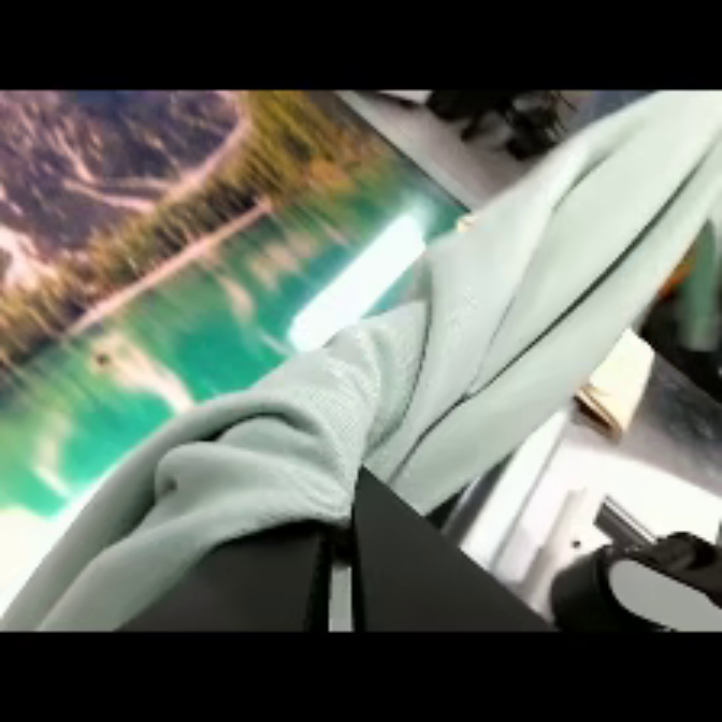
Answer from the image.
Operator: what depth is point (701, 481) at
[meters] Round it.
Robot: 1.07m
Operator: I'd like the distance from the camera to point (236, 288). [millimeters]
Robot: 905mm
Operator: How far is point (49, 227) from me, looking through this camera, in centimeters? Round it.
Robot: 84cm
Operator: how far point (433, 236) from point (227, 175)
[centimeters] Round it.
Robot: 31cm
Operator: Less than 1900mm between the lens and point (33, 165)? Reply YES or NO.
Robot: YES
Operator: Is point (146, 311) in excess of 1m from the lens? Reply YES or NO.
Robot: NO
